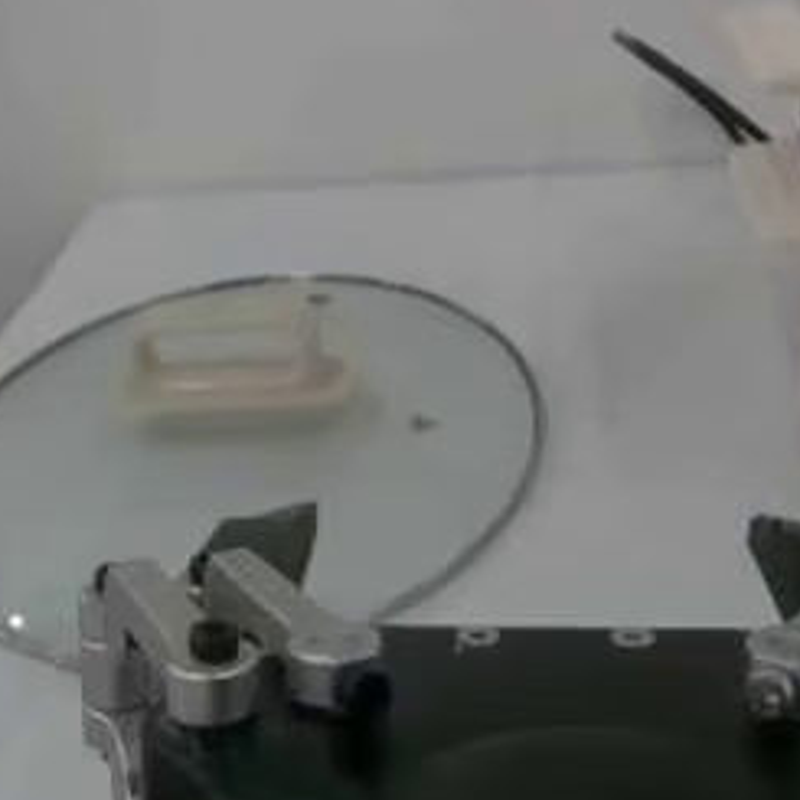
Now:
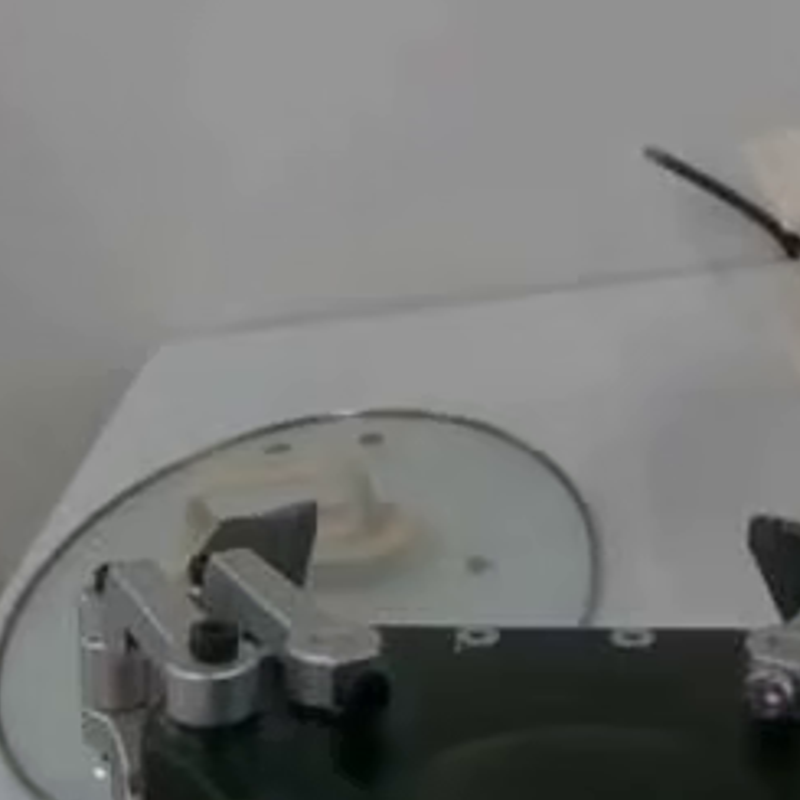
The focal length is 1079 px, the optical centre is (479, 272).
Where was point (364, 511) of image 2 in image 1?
[309, 363]
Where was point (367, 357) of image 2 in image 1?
[318, 226]
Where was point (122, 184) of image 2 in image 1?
[76, 31]
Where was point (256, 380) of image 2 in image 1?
[204, 241]
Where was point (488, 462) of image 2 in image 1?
[436, 330]
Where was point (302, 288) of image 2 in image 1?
[255, 155]
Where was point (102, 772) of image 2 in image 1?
[34, 594]
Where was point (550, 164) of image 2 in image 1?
[517, 47]
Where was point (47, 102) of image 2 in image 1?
out of view
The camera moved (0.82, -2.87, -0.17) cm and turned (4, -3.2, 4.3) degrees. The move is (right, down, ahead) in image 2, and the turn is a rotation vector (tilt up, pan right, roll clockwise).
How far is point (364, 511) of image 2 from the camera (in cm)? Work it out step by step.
In image 1: (309, 363)
Lens distortion: small
With the camera's turn undone = (309, 363) rotated by (-4, 3.2, -4.3) degrees = (379, 449)
Parallax in y = 449 - 511 = -62 px
Pixels from centre = 449 - 272 = 177 px
Depth = (focal length * move down - pixels from centre * move ahead) / parallax = (1079 * (-2.87) - 177 * (-0.17)) / (-62) = (-3096.73 - (-30.09)) / (-62) = -3066.64 / (-62) = 49.5 cm
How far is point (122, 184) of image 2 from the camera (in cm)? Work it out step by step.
In image 1: (76, 31)
Lens distortion: small
With the camera's turn undone = (76, 31) rotated by (-4, 3.2, -4.3) degrees = (134, 140)
Parallax in y = 140 - 184 = -44 px
Pixels from centre = 140 - 272 = -132 px
Depth = (focal length * move down - pixels from centre * move ahead) / parallax = (1079 * (-2.87) - (-132) * (-0.17)) / (-44) = (-3096.73 - 22.44) / (-44) = -3119.17 / (-44) = 70.9 cm
